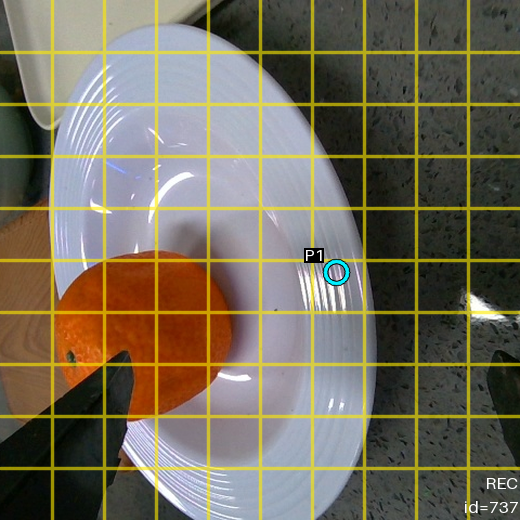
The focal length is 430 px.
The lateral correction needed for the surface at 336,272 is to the right.
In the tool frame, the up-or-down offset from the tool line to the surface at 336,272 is 4 millimeters up.
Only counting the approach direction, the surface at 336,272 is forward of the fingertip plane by 34 millimeters.
